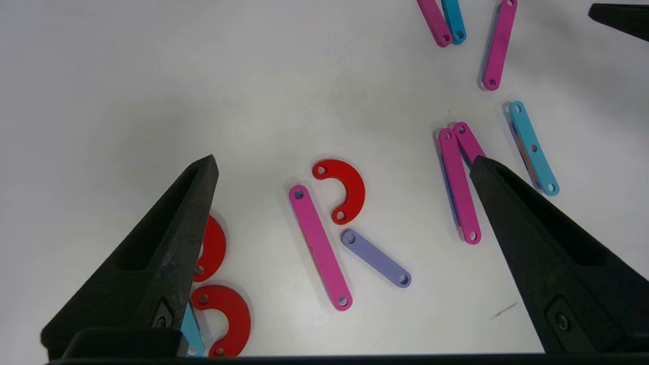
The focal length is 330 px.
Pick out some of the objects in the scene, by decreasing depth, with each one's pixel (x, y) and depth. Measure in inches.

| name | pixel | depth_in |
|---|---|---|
| magenta plastic strip | [500, 37] | 15.6 |
| blue plastic strip | [533, 150] | 15.3 |
| magenta plastic strip | [442, 35] | 15.1 |
| magenta plastic strip | [468, 143] | 14.4 |
| magenta plastic strip | [452, 158] | 14.1 |
| red curved plastic piece | [353, 184] | 13.4 |
| purple plastic strip | [351, 239] | 13.2 |
| magenta plastic strip | [309, 220] | 12.6 |
| red curved plastic piece | [213, 255] | 12.0 |
| red curved plastic piece | [224, 299] | 11.9 |
| blue plastic strip | [189, 328] | 11.3 |

